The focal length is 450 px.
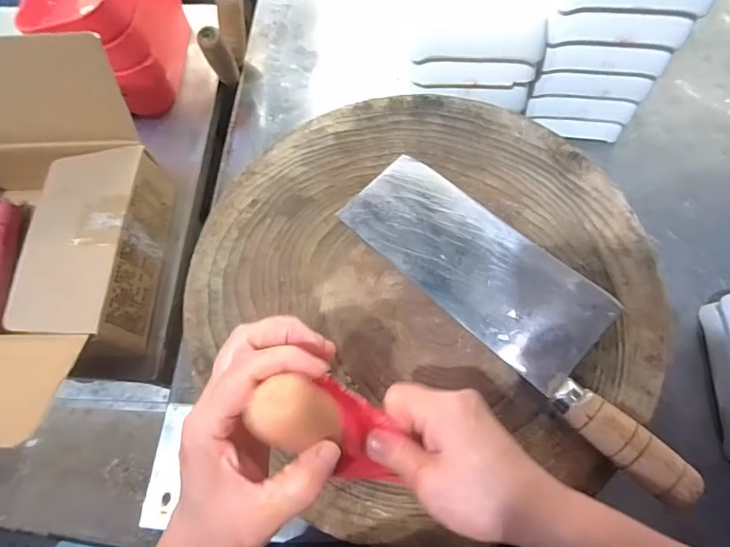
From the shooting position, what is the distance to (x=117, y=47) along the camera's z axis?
1.641ft

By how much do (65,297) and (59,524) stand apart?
980mm

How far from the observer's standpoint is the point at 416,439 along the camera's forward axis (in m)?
0.28

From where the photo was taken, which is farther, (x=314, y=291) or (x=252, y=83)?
(x=252, y=83)

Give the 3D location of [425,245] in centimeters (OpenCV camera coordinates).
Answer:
(5.4, -2.5, 40.3)

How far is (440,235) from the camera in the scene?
1.328ft

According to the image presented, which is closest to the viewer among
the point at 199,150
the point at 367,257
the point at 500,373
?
the point at 500,373

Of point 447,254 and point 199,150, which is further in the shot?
point 199,150

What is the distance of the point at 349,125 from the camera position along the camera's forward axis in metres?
0.46

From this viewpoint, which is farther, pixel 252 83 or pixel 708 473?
pixel 252 83

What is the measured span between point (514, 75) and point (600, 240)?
0.19 metres

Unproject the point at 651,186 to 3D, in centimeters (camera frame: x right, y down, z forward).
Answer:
(34.0, -10.3, 53.6)

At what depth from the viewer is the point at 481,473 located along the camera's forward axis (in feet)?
0.80

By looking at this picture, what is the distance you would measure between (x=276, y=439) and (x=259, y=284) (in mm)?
211

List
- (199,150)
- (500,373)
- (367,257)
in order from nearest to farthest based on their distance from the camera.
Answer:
(500,373), (367,257), (199,150)

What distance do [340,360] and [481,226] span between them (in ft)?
0.56

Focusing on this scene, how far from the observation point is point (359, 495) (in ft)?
1.12

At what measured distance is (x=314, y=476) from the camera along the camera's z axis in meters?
0.22

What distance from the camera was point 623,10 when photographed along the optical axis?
0.40 meters

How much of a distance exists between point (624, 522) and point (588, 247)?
0.23 meters

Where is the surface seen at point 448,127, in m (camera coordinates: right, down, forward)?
(0.083, -0.146, 0.450)

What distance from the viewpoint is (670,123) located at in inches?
21.87

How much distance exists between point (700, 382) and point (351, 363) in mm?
362
